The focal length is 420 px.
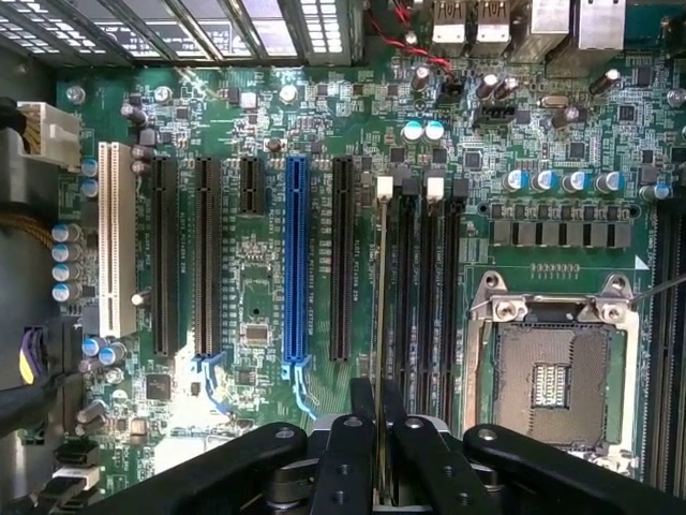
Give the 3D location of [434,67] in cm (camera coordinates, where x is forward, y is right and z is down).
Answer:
(18.6, 4.1, -8.7)

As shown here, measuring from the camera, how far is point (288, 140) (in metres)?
0.192

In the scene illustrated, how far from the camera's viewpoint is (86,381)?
202 millimetres

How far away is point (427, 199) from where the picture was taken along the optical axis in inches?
6.95

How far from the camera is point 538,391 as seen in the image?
7.49 inches

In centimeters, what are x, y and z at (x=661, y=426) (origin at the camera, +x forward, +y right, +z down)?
(18.8, 14.4, 7.4)

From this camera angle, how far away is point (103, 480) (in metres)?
0.204

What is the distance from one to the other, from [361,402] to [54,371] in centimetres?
14.2

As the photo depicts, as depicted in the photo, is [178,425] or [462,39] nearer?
[462,39]

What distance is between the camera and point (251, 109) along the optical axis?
0.192 m

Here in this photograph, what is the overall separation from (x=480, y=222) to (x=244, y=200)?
0.344ft

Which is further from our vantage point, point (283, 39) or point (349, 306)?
point (349, 306)

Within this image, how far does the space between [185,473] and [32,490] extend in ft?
0.579

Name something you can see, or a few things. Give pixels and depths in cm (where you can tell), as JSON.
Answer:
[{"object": "ram", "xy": [381, 323]}, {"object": "motherboard", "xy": [258, 279], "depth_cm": 19.6}, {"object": "empty processor socket", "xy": [552, 359], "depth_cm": 18.9}]

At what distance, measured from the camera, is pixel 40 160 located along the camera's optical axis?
0.180 meters

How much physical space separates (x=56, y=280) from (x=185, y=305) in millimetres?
64

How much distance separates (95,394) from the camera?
202 millimetres
